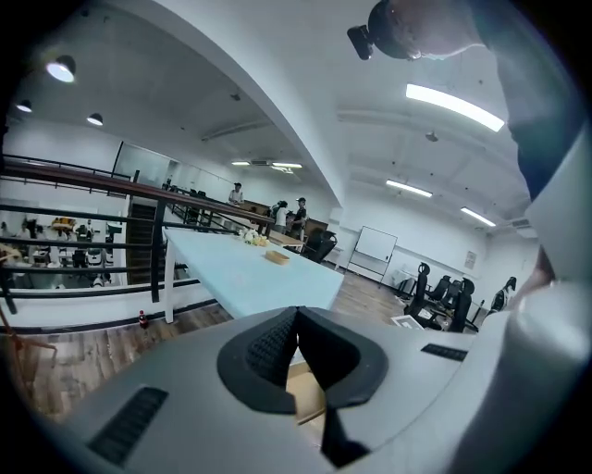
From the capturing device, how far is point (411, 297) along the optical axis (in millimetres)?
3557

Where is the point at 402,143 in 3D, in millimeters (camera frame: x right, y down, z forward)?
(2375, -2073, 2249)

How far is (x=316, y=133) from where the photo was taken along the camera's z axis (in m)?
1.930

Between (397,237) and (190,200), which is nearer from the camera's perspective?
(190,200)

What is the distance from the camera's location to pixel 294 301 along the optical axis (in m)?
0.535

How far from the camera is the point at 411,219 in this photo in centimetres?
382.4

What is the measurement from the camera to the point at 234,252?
2.762ft

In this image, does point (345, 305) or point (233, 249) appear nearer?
point (233, 249)

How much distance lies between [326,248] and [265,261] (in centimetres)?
130.2

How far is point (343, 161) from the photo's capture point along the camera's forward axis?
346.6cm

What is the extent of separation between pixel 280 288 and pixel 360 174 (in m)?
4.838

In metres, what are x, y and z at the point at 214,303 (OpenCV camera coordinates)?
(-0.776, 0.628, 1.192)

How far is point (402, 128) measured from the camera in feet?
5.864

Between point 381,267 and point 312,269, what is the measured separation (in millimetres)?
4285

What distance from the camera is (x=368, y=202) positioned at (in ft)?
14.760

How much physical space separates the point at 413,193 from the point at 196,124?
7.913m

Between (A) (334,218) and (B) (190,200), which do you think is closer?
(B) (190,200)

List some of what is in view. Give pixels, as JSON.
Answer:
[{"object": "tan container", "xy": [310, 392]}]
